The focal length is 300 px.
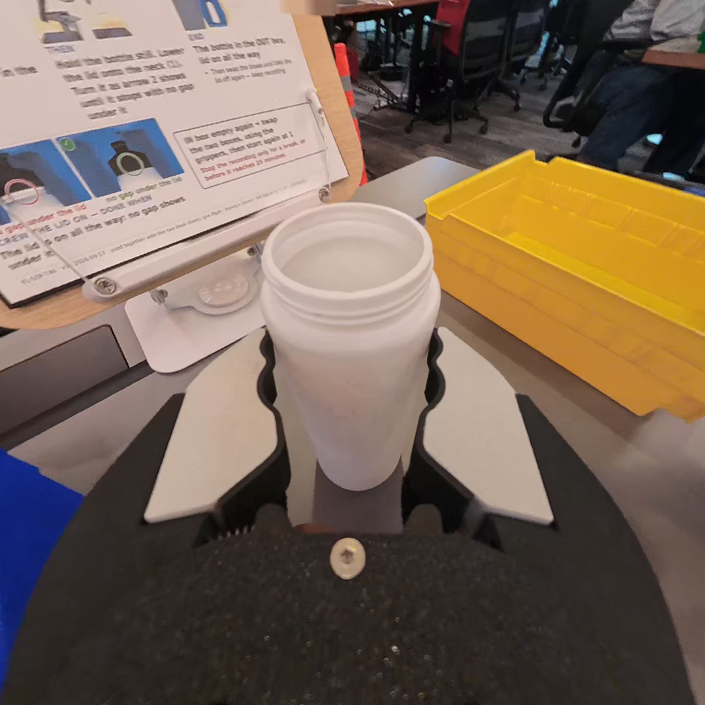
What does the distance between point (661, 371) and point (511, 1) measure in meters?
3.109

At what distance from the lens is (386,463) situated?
0.592 feet

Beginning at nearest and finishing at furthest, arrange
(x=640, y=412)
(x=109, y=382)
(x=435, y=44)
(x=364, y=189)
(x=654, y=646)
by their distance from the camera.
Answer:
(x=654, y=646) < (x=640, y=412) < (x=109, y=382) < (x=364, y=189) < (x=435, y=44)

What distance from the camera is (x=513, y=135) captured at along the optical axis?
8.168 feet

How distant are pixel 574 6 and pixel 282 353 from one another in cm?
483.0

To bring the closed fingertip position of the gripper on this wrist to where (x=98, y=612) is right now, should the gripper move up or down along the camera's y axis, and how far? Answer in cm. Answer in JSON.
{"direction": "down", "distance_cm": 5.0}

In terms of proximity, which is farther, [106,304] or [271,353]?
[106,304]

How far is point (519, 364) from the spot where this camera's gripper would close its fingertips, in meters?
0.243

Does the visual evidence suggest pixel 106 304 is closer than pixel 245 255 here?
Yes

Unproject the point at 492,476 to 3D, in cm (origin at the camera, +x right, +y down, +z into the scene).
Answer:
(3.1, 2.8, 6.6)

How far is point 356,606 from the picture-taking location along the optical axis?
0.143 ft

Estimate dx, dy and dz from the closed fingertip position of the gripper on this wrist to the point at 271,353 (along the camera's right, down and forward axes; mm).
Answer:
(-32, 10, -22)

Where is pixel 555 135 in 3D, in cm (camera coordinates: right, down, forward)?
(167.0, -179.1, 243.9)

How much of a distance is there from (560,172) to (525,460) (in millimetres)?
460

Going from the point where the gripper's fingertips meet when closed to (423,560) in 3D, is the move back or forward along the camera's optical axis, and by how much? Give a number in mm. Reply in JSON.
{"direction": "back", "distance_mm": 95}

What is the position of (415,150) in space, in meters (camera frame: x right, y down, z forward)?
(0.510, -1.624, 2.381)

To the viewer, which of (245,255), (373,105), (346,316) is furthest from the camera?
(373,105)

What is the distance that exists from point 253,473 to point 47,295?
232 mm

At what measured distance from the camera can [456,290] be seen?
14.21 inches

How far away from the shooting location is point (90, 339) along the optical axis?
35.4 centimetres

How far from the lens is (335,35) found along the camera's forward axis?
12.110 ft

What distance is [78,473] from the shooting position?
25.7 cm

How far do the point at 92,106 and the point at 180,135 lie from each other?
0.164ft

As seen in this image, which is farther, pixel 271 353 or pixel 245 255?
pixel 245 255

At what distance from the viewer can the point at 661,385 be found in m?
0.236

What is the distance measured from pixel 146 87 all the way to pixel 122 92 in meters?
0.016

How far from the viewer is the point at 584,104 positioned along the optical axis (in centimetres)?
143.8
